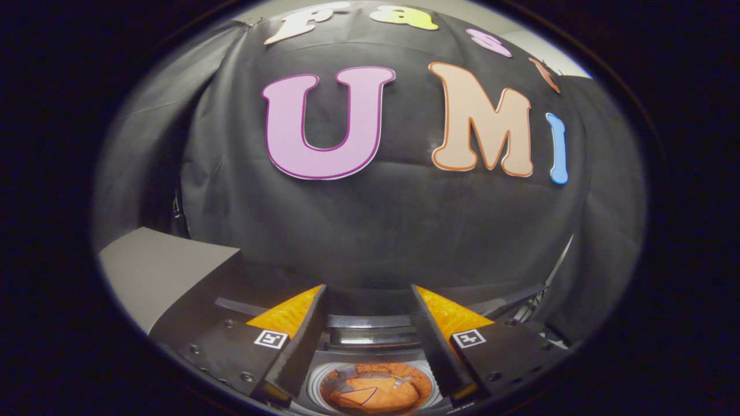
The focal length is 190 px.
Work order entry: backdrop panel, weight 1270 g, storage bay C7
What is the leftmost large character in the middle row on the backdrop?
A purple letter U
is the point at column 335, row 115 nearer to camera compared to the small square black-and-white marker @ column 270, row 339
(yes/no)
No
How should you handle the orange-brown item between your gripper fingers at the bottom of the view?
Close the fingers slowly and evenly around it, using only light force until you know how firm it is.
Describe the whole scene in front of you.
Through a round fisheye view, you see a dark cloth backdrop with colourful letters spelling 'Fast UMI'. Two gripper fingers with yellow-orange triangular parts and square black-and-white markers reach in from below. Between them, at the bottom, is a rounded orange-brown item with a pale rim around it.
whats closer to the camera the point at column 243, row 202 or the point at column 258, row 114
Use a full sentence.
The point at column 243, row 202 and the point at column 258, row 114 differ in depth, and the closer of them is the point at column 258, row 114.
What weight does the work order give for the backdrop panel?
1270 g
Which one's further back, the point at column 317, row 86 or the point at column 536, row 200? Use a full sentence.
Comparing the point at column 536, row 200 and the point at column 317, row 86, the more distant object is the point at column 536, row 200.
